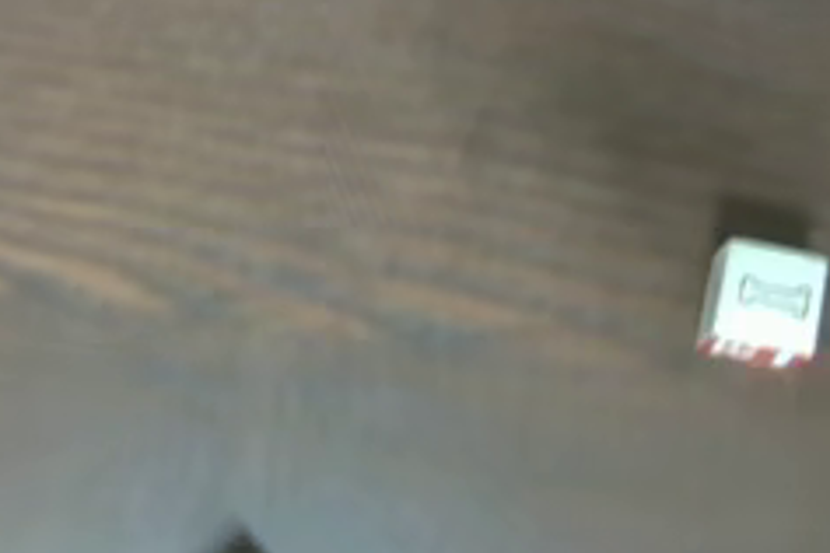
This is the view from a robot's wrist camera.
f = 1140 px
Across, is the plain wood block at pixel (x=765, y=278) bigger than 20 millimeters?
Answer: yes
Camera distance of the plain wood block at pixel (x=765, y=278)? Measure in mm.
Answer: roughly 339 millimeters
